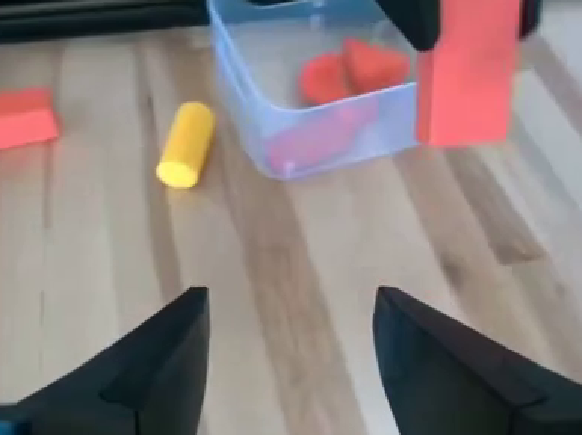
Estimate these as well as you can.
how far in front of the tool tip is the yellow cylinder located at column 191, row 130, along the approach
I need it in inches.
10.5 inches.

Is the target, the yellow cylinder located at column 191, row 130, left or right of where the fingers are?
Left.

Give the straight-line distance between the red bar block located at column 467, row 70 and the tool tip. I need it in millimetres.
107 millimetres.

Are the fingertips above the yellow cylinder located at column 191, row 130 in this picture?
No.

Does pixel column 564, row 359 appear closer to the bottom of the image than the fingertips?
Yes.

